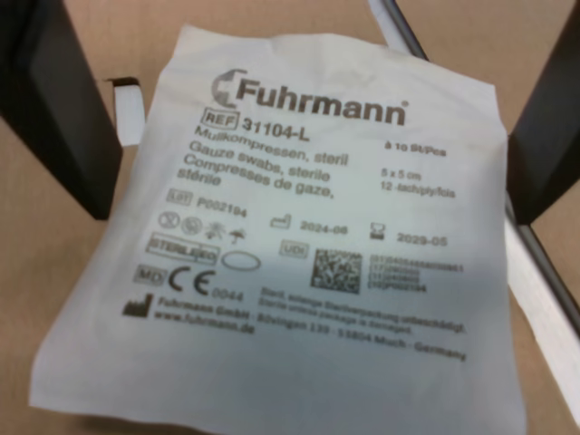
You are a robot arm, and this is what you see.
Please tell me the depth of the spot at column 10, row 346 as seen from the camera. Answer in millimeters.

Approx. 115 millimeters

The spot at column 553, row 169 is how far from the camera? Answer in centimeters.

Approx. 9.9 centimeters

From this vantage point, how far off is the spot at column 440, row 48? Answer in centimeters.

Approx. 17.8 centimeters

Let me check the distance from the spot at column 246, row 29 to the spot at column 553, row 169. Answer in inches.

Approx. 4.5 inches

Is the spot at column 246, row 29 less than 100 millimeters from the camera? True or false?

False

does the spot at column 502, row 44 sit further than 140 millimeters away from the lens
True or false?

True

